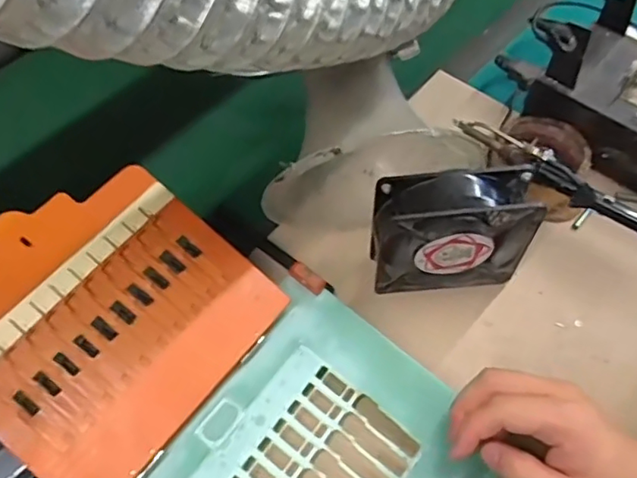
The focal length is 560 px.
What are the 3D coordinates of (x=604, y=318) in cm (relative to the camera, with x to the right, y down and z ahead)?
(24.4, 6.8, 48.1)

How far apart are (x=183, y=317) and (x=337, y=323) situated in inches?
4.68

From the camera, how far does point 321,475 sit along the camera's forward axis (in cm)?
40.3

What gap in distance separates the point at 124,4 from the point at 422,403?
0.346 meters

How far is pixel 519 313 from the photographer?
0.481 m

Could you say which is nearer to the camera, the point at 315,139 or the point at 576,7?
the point at 315,139

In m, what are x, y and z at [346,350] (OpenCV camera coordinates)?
(0.022, 0.087, 0.441)

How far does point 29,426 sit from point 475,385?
0.302m

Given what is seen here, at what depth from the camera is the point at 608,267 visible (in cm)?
50.7

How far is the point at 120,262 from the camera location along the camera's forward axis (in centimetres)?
41.6

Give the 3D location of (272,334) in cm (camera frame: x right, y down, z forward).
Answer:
(-3.6, 7.5, 44.0)

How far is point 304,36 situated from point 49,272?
0.864 feet

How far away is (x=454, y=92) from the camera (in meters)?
0.636

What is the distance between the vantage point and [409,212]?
15.92 inches

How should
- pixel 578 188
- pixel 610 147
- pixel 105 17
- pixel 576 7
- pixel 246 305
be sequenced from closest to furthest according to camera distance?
pixel 105 17 < pixel 246 305 < pixel 578 188 < pixel 610 147 < pixel 576 7

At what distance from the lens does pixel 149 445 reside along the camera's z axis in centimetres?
38.1

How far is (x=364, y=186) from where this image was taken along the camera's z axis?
0.514 metres

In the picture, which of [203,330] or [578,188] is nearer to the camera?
[203,330]

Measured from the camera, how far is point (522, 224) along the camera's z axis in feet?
1.375

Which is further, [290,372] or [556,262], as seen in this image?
[556,262]

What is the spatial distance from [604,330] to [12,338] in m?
0.458

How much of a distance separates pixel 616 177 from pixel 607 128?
0.175 ft

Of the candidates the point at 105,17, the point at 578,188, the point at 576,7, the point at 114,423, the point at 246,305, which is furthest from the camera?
the point at 576,7
